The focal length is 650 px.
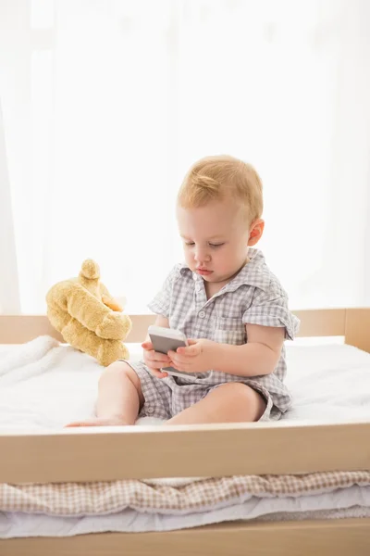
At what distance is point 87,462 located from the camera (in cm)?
88

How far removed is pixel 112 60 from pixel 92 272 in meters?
0.69

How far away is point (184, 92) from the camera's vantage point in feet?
6.49

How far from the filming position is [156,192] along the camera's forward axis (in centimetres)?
201

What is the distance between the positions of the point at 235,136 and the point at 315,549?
4.43 feet

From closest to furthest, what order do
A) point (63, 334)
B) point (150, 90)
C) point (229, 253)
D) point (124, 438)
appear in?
point (124, 438), point (229, 253), point (63, 334), point (150, 90)

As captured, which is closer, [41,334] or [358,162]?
[41,334]

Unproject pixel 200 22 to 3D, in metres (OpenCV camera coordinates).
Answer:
(0.05, -0.77, 1.95)

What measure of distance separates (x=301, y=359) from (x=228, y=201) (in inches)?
27.1

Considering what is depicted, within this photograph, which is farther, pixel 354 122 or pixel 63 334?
pixel 354 122

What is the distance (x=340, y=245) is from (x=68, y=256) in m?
0.87

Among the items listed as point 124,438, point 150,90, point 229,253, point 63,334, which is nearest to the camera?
point 124,438

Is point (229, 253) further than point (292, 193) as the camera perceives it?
No

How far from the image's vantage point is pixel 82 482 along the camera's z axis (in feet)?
3.05

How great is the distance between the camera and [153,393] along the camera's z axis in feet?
4.17

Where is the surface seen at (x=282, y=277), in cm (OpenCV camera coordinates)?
(32, 0, 210)

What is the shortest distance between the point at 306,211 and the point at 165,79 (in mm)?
606

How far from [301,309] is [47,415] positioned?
82cm

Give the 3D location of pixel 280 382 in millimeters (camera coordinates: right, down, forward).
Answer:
(185, 201, 1255)

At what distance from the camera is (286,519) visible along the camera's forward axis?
954mm

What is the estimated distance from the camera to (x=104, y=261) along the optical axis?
2027 mm

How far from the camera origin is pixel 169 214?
2.01 metres

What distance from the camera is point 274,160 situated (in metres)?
2.04
